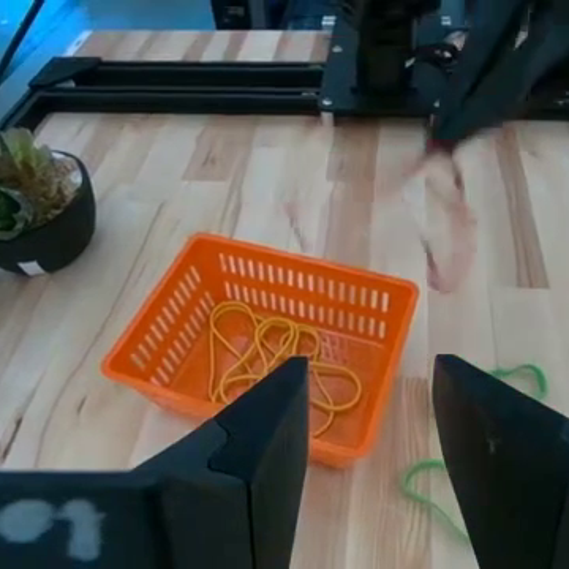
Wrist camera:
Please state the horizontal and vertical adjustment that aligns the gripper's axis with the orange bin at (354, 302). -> 0.2 in right, then 2.5 in down
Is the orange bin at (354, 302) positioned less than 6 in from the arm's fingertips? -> nope
